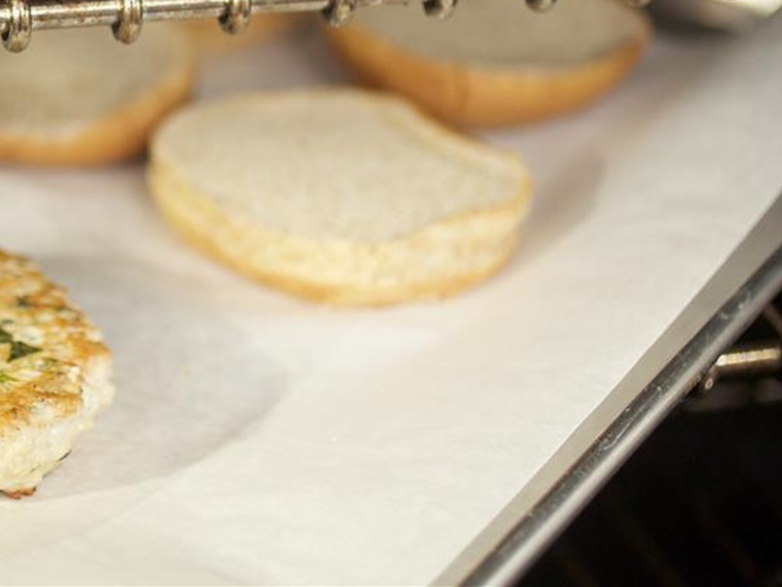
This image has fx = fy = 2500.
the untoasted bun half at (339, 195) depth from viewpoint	0.68 metres
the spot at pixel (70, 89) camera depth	0.73 metres
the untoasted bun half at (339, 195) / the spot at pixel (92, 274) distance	0.07 metres
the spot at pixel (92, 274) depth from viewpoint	0.67 metres
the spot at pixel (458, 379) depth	0.62 metres
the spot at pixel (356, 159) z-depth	0.70 metres
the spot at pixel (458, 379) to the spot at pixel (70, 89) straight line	0.16 metres
